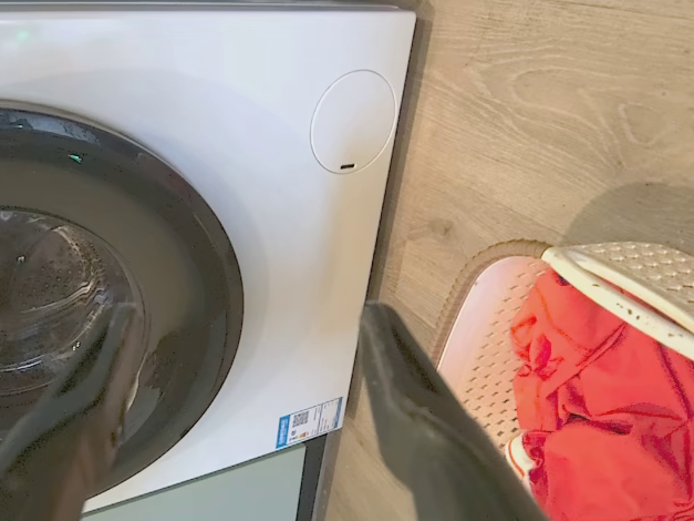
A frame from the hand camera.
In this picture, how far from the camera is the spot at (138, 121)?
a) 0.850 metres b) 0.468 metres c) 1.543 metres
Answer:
b) 0.468 metres
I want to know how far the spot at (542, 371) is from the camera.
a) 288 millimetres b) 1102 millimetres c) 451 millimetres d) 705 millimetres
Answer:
c) 451 millimetres
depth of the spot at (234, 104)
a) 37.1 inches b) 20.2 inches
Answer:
b) 20.2 inches
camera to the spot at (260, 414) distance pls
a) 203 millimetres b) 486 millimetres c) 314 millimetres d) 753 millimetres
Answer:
d) 753 millimetres
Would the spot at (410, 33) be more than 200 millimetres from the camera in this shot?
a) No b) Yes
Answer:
b) Yes
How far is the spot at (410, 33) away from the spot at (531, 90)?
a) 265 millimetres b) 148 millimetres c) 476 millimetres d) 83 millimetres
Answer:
b) 148 millimetres
